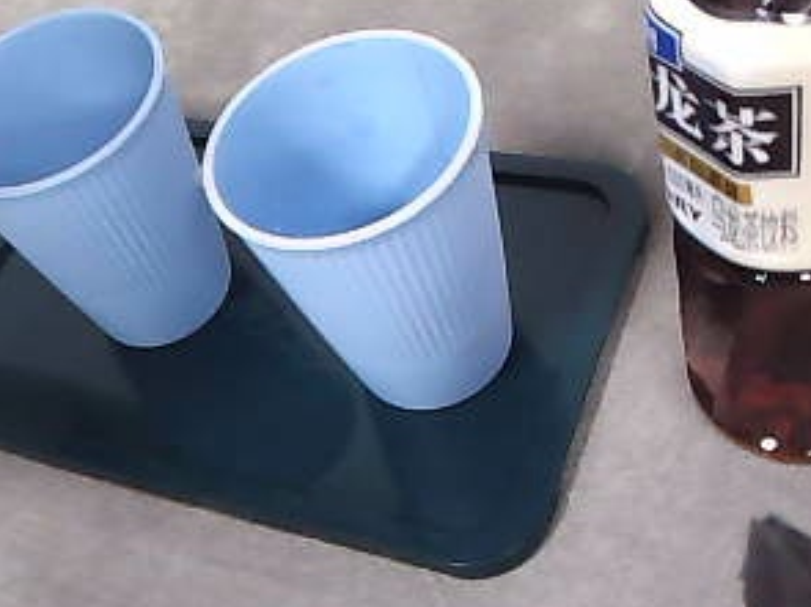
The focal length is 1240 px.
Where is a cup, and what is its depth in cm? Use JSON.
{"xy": [56, 130], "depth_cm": 44.6}
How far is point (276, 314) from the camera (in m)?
0.46
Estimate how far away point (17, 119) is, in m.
0.44
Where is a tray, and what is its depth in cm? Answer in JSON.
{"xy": [243, 421], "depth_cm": 43.3}
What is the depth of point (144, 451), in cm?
43.7
